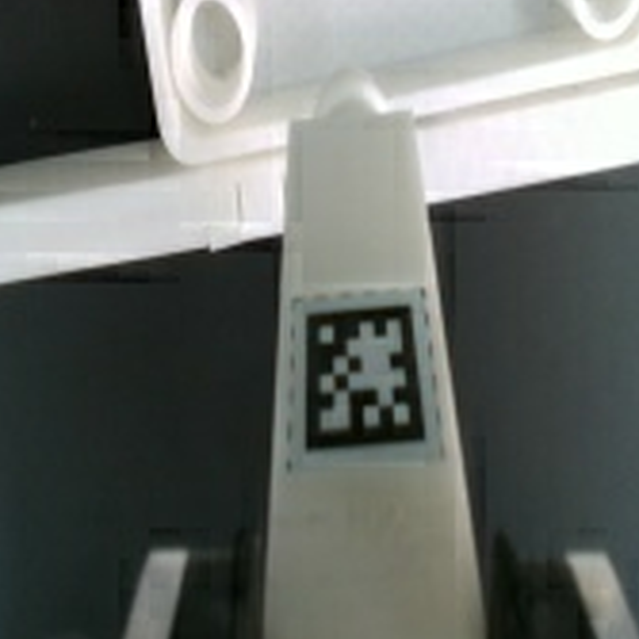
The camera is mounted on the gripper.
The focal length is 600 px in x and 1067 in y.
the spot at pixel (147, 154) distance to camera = 27.3 cm.
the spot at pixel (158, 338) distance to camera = 31.2 cm.
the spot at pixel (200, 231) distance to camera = 26.6 cm.
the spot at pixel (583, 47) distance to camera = 25.4 cm.
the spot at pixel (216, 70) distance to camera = 26.8 cm.
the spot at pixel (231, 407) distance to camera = 32.4 cm.
